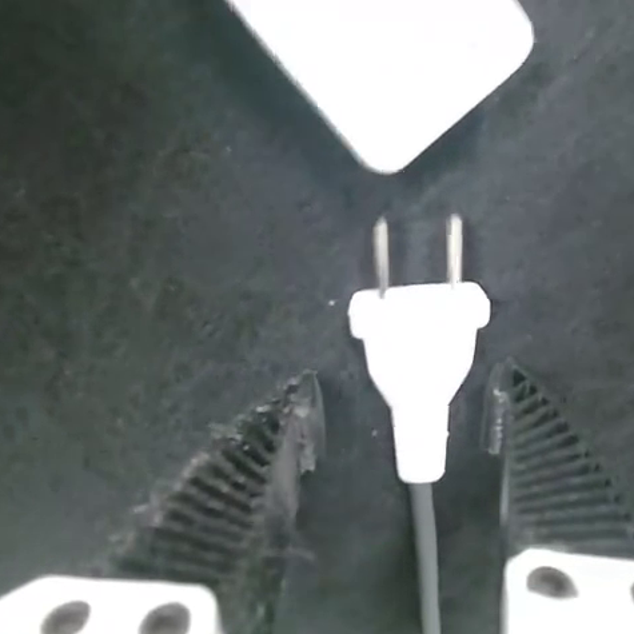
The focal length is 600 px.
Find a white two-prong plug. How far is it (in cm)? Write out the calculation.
Position in the image: (415, 330)
Edge pixels: (367, 363), (486, 324)
Span in pixels = √((486 − 367)² + (363 − 324)²) = 125 px
True span ≈ 2.5 cm
Distance from the camera = focal length × true span ÷ span in pixels = 600 × 2.5 ÷ 125 = 12.0 cm
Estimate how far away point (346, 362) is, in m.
0.122
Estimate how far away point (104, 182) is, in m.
0.107
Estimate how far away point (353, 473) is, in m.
0.128
